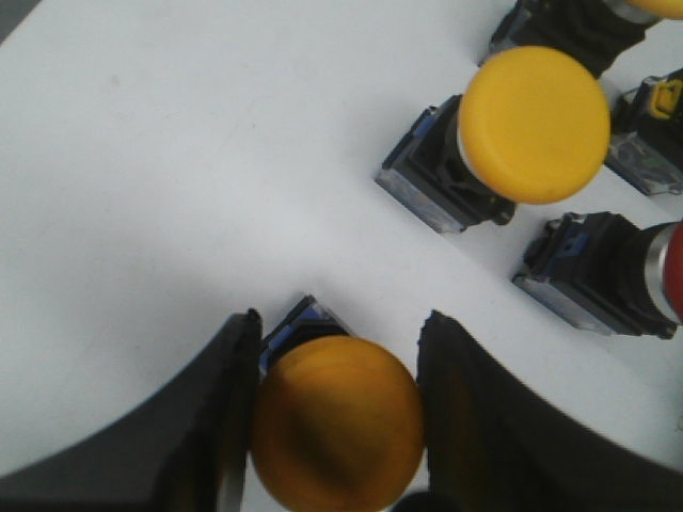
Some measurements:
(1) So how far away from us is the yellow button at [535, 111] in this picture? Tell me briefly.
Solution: The z-distance from the camera to the yellow button at [535, 111] is 0.12 m.
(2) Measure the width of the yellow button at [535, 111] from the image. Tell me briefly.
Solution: The span of the yellow button at [535, 111] from edge to edge is 0.04 m.
